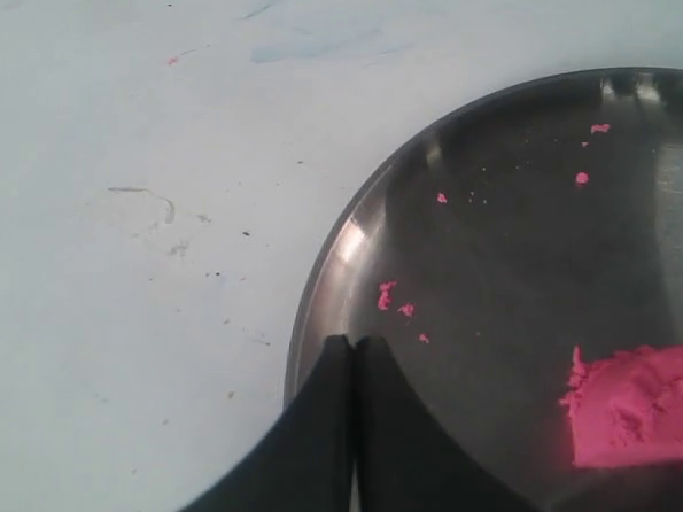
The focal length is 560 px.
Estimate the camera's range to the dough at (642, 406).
16.8 centimetres
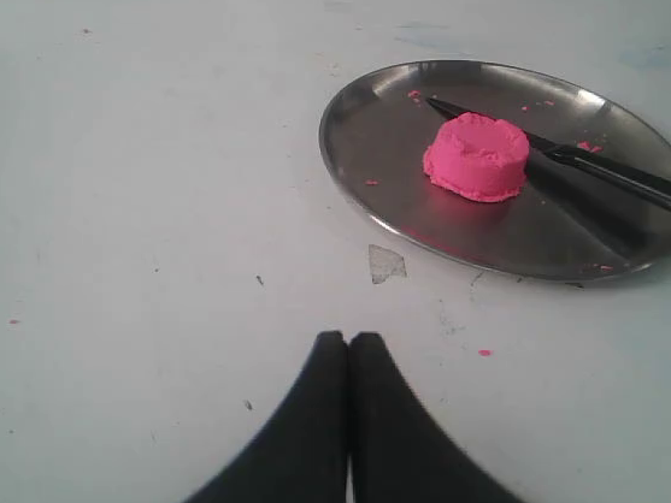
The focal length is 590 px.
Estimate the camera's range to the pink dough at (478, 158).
36.0 centimetres
